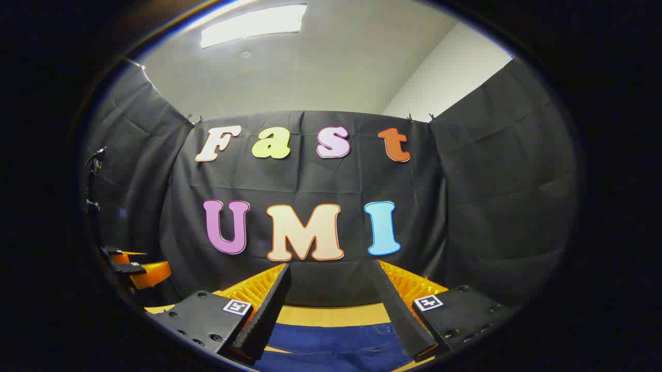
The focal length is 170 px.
**Question:** I'd like the distance from the camera to the surface at (229, 181). Round it.
**Answer:** roughly 69 cm

**Question:** At what distance from the camera does the surface at (395, 92) appear? Round it.
**Answer:** roughly 144 cm

**Question:** The surface at (424, 262) is how far from the camera? Round it.
**Answer:** roughly 76 cm

**Question:** How far apart are the surface at (319, 216) and the surface at (395, 92) in real space, point to point? Round it.
**Answer:** roughly 172 cm

**Question:** farther from camera: the surface at (319, 216) than the surface at (446, 194)? Yes or no?
**Answer:** no

**Question:** Taking 200 cm as the threshold, is the surface at (285, 124) beyond it from the camera? Yes or no?
**Answer:** no

**Question:** distance from camera to the surface at (438, 186)? Round it.
**Answer:** roughly 88 cm

